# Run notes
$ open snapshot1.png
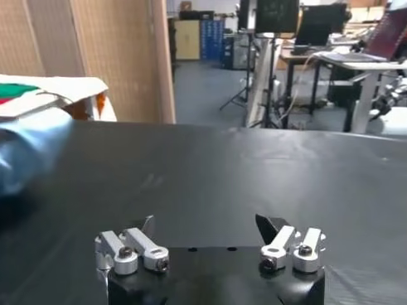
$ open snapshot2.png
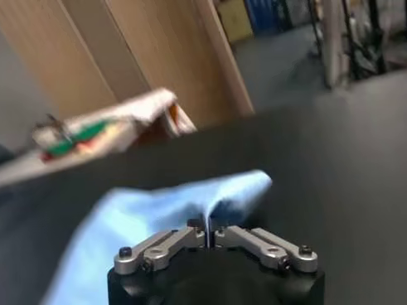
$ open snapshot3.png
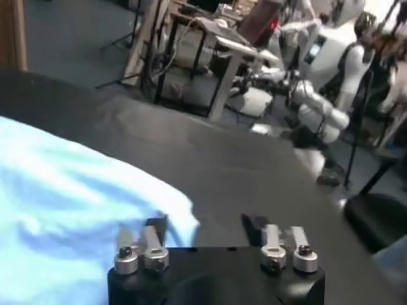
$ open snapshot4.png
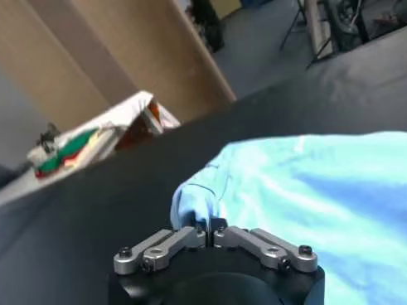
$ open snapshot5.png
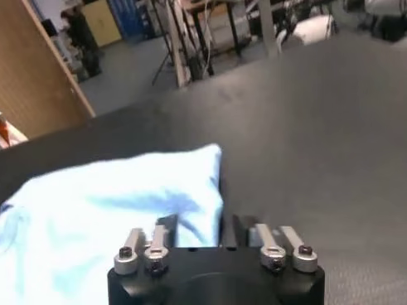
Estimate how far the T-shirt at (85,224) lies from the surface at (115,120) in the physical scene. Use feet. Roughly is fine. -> Around 1 foot
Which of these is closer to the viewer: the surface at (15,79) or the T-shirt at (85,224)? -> The T-shirt at (85,224)
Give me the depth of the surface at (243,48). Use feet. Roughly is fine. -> Around 11 feet
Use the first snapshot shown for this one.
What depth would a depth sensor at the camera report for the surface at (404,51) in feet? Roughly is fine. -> Around 5 feet
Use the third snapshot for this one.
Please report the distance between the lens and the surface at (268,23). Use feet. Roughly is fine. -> Around 5 feet
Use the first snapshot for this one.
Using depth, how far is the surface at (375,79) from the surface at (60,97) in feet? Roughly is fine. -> Around 5 feet
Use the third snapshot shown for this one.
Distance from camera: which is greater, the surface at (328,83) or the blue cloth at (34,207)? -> The surface at (328,83)
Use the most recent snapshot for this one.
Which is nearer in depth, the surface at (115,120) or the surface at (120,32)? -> The surface at (115,120)
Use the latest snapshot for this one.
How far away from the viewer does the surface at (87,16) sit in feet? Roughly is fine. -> Around 20 feet
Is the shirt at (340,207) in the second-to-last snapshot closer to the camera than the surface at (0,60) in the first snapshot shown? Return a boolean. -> True
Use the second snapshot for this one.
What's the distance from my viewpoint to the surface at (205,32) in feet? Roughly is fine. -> Around 6 feet
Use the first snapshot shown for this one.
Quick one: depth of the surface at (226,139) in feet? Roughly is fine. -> Around 2 feet
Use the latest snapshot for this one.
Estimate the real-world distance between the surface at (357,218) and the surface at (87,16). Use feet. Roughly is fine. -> Around 23 feet
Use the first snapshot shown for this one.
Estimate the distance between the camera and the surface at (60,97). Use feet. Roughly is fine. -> Around 3 feet
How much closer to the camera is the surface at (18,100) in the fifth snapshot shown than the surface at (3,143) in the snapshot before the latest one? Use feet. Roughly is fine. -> 6 feet
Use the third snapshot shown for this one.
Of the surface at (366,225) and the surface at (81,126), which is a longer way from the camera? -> The surface at (366,225)
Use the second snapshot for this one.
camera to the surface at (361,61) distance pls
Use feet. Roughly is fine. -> Around 6 feet
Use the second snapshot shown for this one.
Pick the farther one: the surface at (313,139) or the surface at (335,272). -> The surface at (313,139)
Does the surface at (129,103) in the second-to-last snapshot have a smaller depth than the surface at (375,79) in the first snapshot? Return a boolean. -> True
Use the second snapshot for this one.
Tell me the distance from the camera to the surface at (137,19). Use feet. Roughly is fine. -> Around 5 feet
